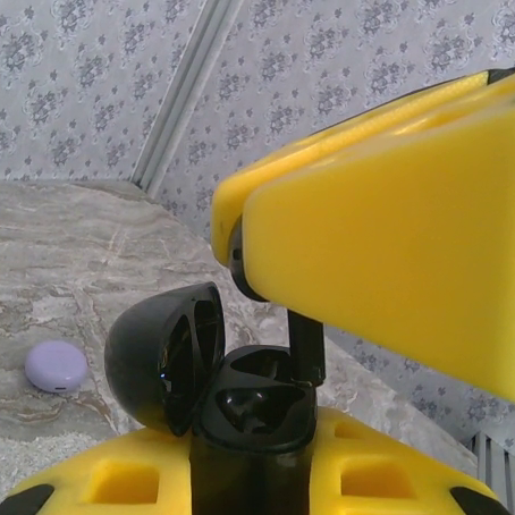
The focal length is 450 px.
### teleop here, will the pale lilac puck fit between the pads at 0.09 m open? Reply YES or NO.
YES

